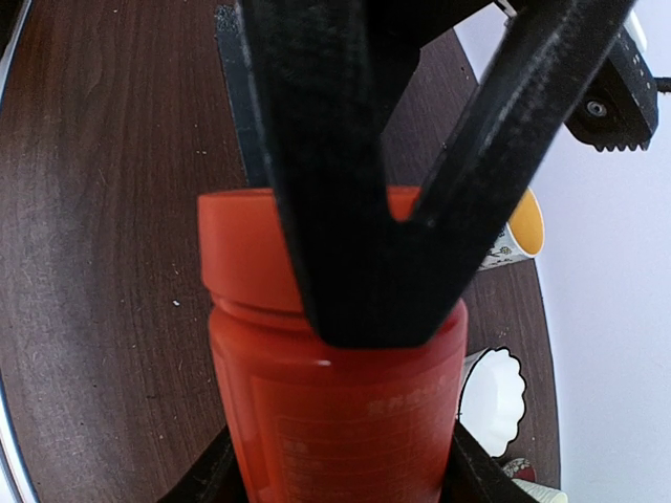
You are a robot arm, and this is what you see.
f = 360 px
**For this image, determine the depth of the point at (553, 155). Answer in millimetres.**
around 527mm

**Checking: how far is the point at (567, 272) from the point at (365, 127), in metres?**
around 0.630m

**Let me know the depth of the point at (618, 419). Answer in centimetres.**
around 43.9cm

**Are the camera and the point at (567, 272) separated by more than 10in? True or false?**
true

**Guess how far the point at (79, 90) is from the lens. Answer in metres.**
around 0.235m

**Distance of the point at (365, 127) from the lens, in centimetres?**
around 3.1cm

